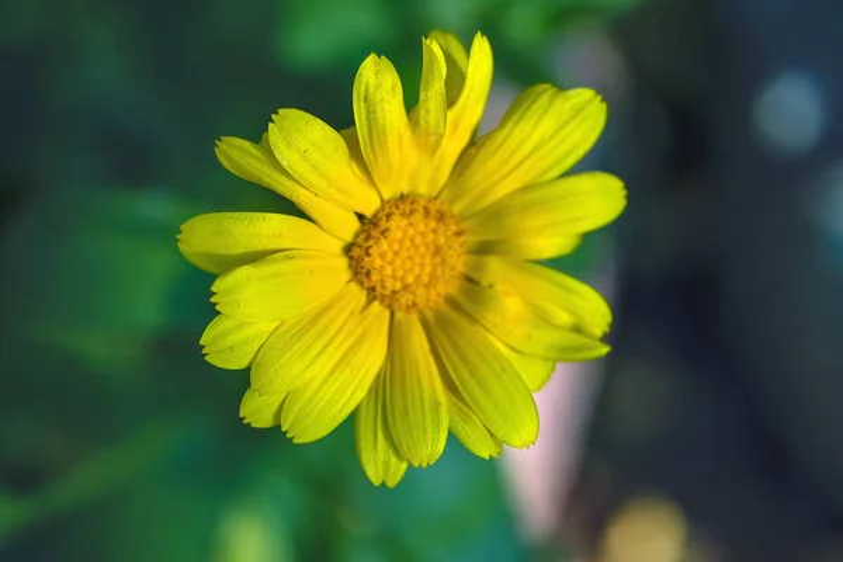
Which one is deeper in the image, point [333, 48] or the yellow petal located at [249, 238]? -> point [333, 48]
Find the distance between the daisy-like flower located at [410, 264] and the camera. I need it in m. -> 0.151
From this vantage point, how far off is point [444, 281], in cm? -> 15.6
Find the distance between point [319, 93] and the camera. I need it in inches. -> 7.6
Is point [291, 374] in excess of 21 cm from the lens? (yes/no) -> no
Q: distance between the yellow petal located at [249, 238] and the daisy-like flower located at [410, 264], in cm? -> 2.1
